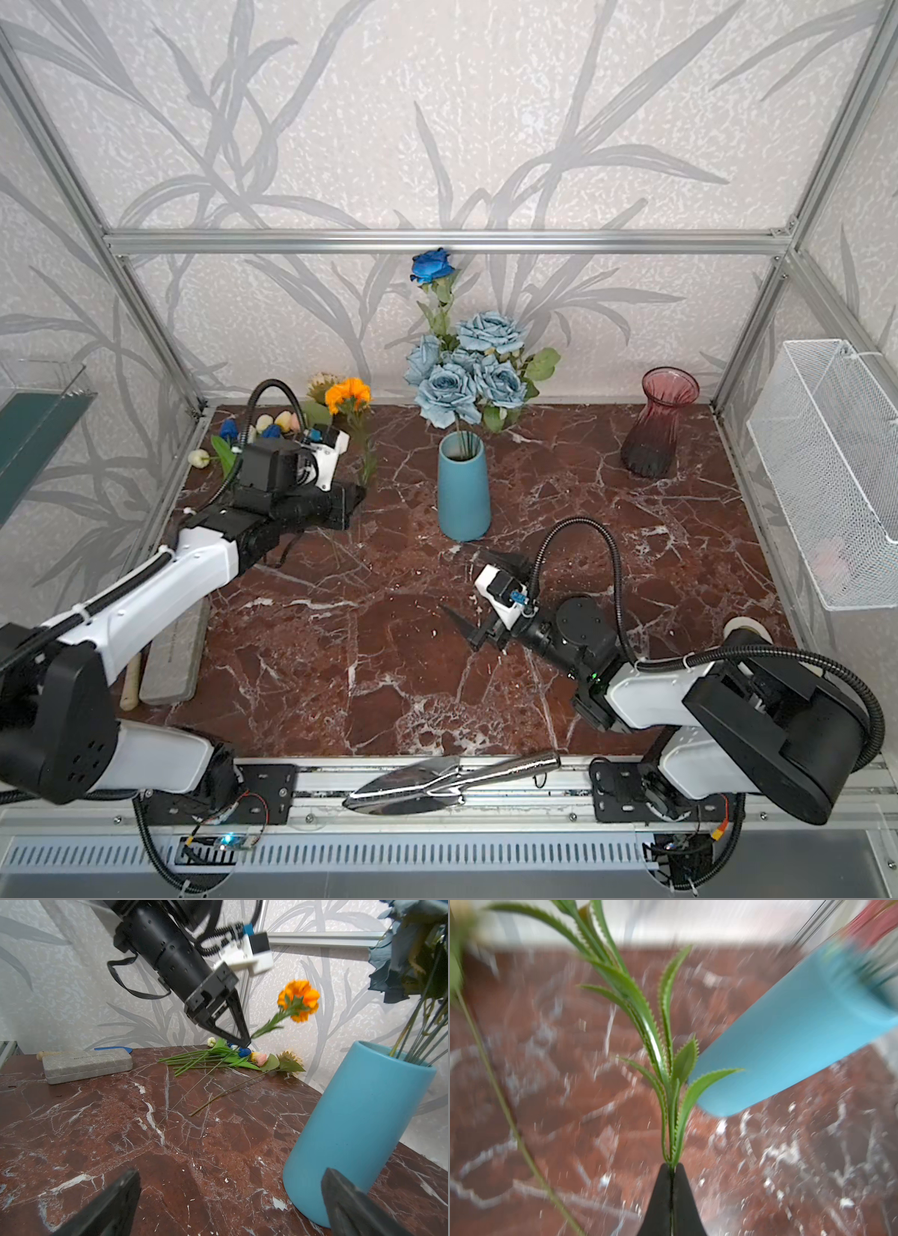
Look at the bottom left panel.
* **point (240, 1180) distance to camera:** 28cm
* **point (125, 1082) depth (from camera):** 44cm
* **camera range gap point (305, 1024) over point (7, 1142):** 37cm
